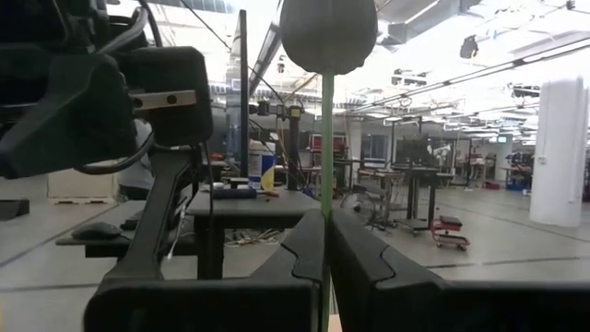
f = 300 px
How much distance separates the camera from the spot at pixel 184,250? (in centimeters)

about 84.8 centimeters

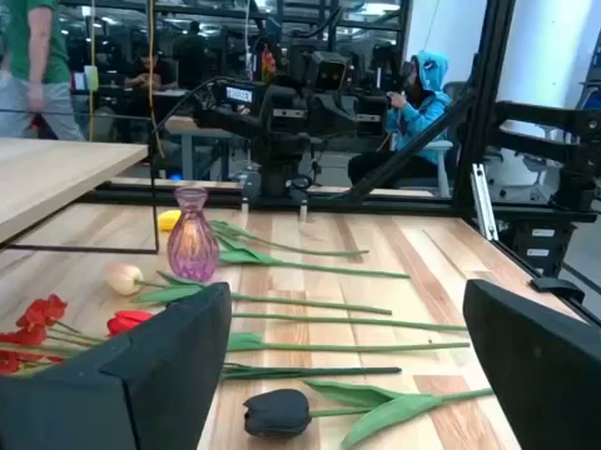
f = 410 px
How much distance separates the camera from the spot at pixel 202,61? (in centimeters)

about 419.4 centimeters

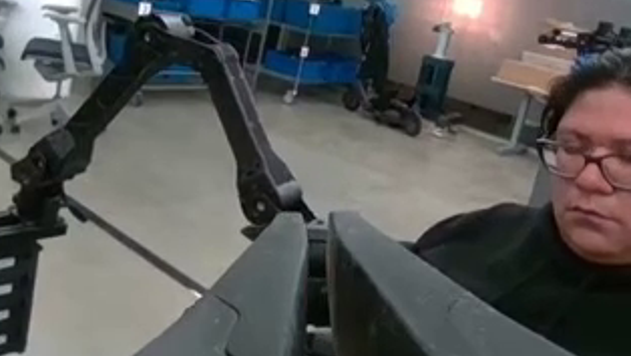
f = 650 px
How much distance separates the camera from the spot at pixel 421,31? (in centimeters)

about 554.2 centimeters

